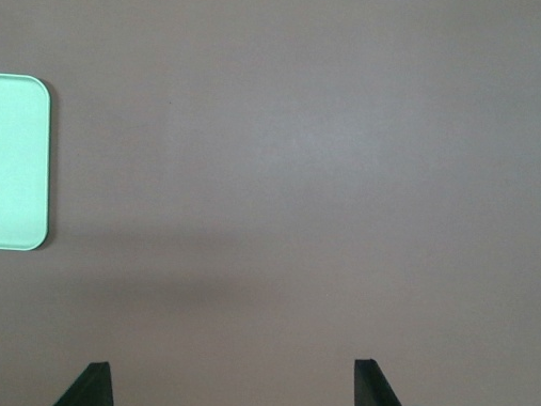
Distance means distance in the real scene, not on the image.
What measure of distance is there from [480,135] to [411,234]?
0.187 meters

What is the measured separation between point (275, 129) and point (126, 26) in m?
0.272

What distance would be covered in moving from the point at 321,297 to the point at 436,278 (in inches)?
7.37

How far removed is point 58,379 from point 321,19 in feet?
2.303

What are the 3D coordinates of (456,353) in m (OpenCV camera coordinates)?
(0.303, 0.245, 0.669)

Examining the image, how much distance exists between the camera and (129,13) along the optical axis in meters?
0.620

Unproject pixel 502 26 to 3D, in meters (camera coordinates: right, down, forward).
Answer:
(0.353, -0.269, 0.641)

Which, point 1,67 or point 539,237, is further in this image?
point 539,237

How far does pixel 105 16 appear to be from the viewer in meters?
0.618

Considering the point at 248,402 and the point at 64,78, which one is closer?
the point at 64,78

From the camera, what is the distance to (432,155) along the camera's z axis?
0.649 m

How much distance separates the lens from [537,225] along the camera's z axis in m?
0.661

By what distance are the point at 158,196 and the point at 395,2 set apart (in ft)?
1.524

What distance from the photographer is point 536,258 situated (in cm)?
66.5

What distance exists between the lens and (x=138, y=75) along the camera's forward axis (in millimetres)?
625

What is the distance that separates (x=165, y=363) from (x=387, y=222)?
0.420 m

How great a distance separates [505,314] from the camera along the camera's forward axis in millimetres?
668

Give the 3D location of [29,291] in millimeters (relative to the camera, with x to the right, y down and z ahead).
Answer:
(-382, 140, 637)

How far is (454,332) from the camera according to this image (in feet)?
2.188

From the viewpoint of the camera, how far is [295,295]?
2.144 ft
